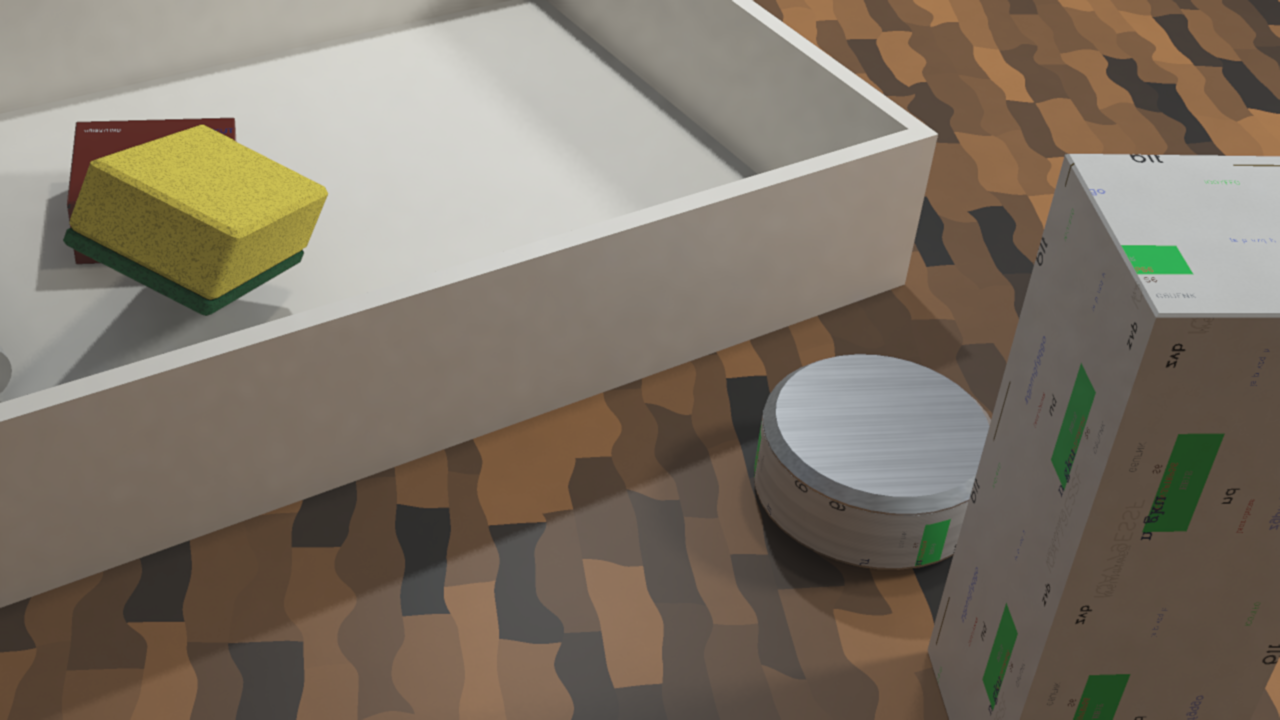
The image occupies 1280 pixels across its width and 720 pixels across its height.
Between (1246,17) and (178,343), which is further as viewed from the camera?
(1246,17)

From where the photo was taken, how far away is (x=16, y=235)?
2.321 ft

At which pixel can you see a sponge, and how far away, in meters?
(195,217), 0.588 meters

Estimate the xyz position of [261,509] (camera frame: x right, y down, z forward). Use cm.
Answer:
(-13.1, 5.2, 59.6)

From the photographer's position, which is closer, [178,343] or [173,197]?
[173,197]

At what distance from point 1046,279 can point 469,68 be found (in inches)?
17.48

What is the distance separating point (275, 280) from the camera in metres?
0.698

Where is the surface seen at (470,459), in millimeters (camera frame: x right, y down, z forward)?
(-62, 36, 629)

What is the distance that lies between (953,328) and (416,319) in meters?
0.244

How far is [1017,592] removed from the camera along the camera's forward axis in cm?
48.9

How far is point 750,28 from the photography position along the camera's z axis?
0.763 meters

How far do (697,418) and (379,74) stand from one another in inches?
11.08

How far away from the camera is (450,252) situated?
0.724m

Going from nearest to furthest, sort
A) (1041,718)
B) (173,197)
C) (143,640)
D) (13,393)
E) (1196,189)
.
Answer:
(1196,189) < (1041,718) < (143,640) < (173,197) < (13,393)

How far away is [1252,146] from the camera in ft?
2.810

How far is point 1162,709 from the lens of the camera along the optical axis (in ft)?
1.614

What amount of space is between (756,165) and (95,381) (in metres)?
0.355

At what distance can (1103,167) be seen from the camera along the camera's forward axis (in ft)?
1.468
